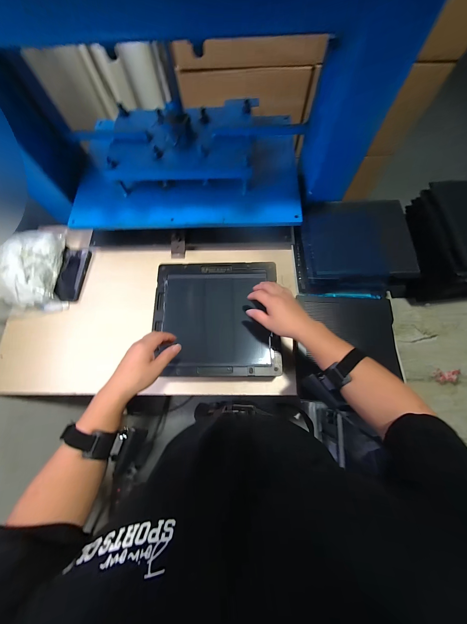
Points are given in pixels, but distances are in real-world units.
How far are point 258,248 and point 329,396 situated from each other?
439 mm

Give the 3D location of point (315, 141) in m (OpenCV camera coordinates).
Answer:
(0.184, -0.380, 0.518)

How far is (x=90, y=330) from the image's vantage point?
2.060 ft

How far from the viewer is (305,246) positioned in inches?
23.19

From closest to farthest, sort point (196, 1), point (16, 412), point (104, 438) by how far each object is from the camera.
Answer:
point (104, 438) < point (196, 1) < point (16, 412)

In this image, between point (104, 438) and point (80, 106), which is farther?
point (80, 106)

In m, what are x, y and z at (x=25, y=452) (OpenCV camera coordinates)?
(-0.536, 0.361, 0.597)

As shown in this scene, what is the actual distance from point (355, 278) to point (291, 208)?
228mm

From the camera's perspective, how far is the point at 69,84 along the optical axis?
94.4 centimetres

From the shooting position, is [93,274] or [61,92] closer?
[93,274]

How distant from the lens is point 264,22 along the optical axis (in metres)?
0.390

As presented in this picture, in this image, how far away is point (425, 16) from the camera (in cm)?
31.9

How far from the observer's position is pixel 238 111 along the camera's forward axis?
57.8 centimetres

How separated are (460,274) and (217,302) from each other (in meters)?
0.530

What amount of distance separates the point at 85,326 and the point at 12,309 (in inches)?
7.34

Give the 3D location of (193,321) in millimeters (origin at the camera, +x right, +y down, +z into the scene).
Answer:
(-93, 22, 536)

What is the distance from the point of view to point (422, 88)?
101.5cm

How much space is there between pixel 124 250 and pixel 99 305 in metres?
0.167

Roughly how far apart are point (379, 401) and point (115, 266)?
2.238 ft

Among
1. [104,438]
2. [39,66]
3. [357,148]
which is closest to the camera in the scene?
[104,438]

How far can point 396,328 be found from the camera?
660 millimetres

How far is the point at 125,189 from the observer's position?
1.941 ft

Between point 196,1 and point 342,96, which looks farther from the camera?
point 342,96
